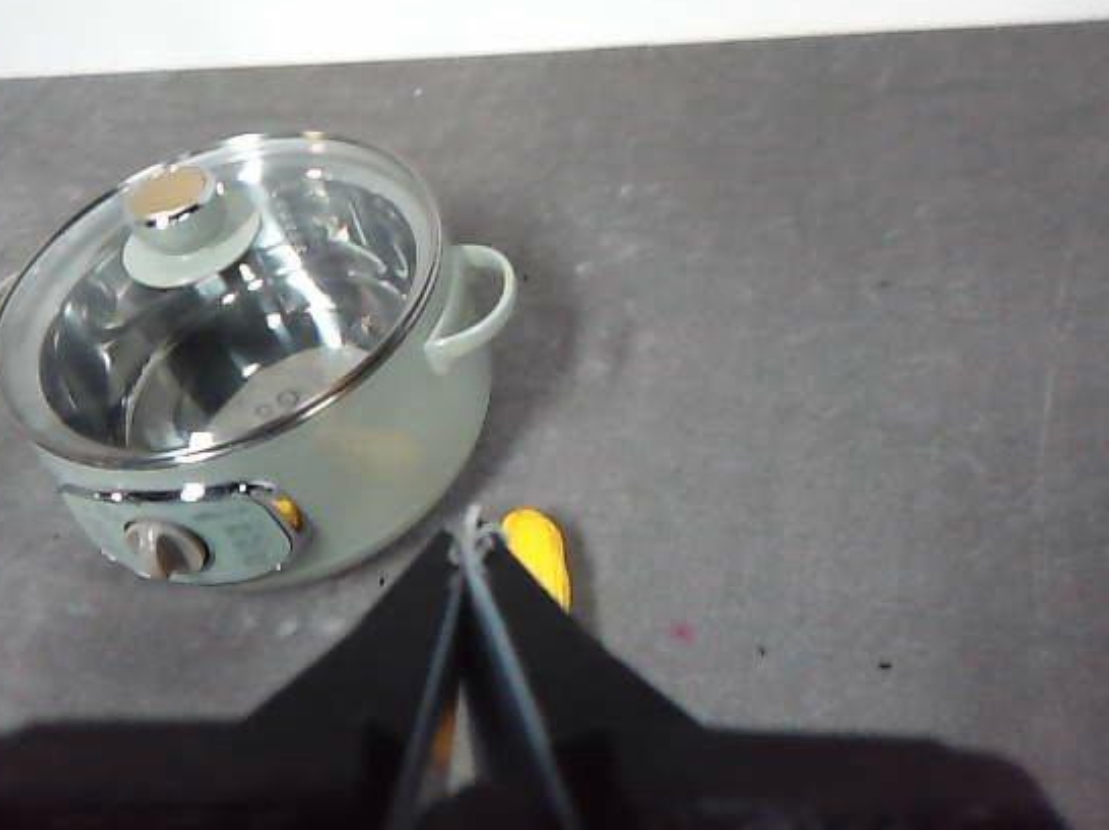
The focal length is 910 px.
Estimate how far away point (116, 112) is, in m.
0.894
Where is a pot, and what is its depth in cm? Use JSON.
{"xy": [240, 360], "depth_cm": 57.1}
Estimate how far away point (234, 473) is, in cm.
40.5
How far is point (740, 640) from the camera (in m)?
0.433
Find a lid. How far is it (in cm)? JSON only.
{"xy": [212, 299], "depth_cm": 54.7}
